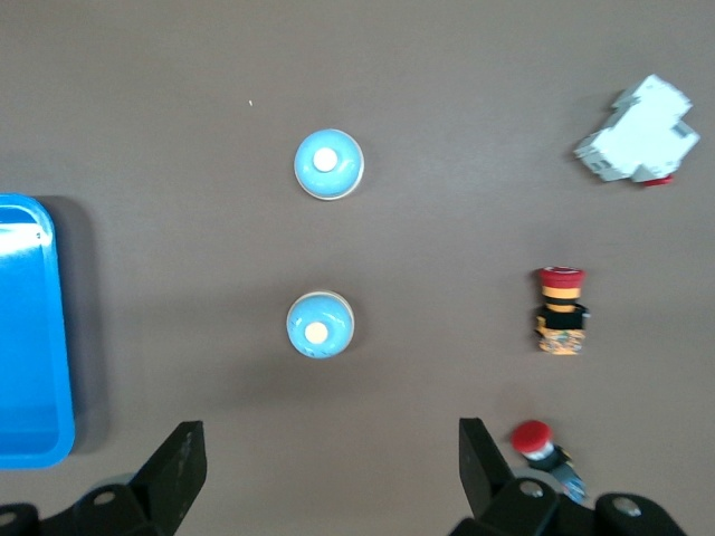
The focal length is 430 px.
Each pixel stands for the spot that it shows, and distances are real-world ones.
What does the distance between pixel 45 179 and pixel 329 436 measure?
37.6 centimetres

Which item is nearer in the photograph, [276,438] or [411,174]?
[411,174]

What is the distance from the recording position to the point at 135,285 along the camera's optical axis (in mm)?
425

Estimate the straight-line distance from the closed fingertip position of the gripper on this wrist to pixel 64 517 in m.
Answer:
0.086

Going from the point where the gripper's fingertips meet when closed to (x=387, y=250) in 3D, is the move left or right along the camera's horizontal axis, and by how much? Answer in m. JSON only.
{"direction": "right", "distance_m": 0.036}

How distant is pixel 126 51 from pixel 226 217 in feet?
0.590

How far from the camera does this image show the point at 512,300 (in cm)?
41.0

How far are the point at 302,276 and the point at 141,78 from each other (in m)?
0.241

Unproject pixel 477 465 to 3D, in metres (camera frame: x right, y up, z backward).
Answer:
(0.034, -0.056, -0.124)

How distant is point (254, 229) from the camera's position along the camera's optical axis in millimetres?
415

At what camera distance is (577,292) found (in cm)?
37.9

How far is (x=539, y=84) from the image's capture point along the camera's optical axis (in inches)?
15.32

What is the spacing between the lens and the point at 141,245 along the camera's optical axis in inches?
16.56

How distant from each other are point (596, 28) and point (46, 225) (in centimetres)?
52.6

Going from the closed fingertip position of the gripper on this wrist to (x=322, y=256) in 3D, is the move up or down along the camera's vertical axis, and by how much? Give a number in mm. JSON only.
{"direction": "up", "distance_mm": 73}

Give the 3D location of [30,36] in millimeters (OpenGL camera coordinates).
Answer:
(-311, 220, -405)

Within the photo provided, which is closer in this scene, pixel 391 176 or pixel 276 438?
pixel 391 176

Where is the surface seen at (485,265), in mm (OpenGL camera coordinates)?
(118, 4, -408)

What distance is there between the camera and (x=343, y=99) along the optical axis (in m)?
0.399

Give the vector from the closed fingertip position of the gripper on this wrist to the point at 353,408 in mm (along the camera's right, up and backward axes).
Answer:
(4, -77, -264)

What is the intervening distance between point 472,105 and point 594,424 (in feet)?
1.077

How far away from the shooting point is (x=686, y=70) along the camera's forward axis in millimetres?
383

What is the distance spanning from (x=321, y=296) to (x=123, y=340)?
0.689 ft

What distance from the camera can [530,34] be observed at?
38.5 cm
